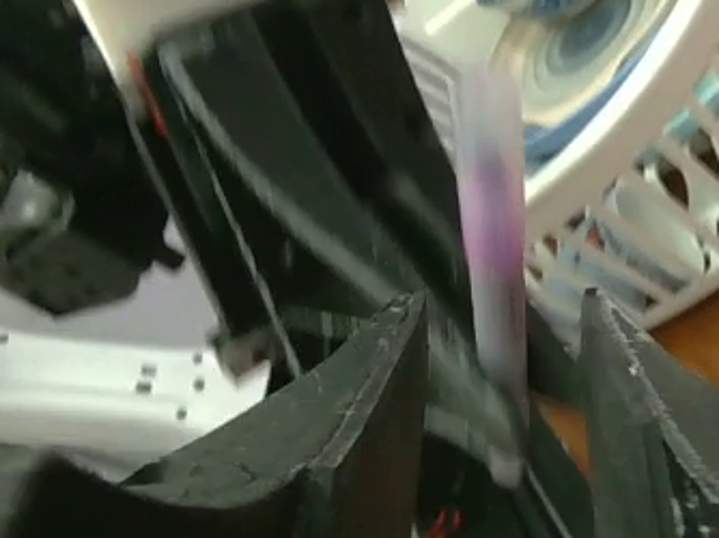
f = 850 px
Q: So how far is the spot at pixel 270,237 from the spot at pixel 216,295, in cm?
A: Just about 2.9 cm.
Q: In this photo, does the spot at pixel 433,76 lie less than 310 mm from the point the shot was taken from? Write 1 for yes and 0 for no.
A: 0
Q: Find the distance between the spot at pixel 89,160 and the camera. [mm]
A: About 309 mm.
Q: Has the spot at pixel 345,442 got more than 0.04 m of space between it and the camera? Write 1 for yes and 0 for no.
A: 1
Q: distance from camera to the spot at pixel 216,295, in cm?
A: I'd estimate 23.7 cm.
